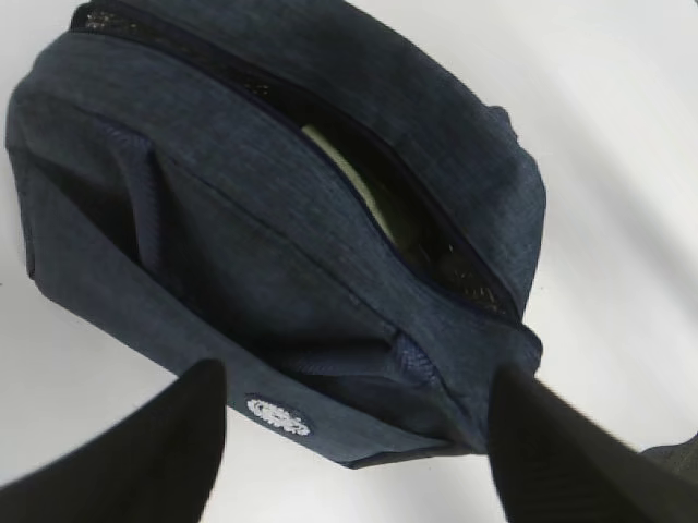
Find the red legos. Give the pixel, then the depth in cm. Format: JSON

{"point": null, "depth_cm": null}

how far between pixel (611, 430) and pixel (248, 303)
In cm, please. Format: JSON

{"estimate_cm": 32.4}

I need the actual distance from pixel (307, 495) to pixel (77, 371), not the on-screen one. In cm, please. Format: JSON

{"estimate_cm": 15.2}

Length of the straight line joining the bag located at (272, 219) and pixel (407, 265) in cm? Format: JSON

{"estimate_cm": 5.2}

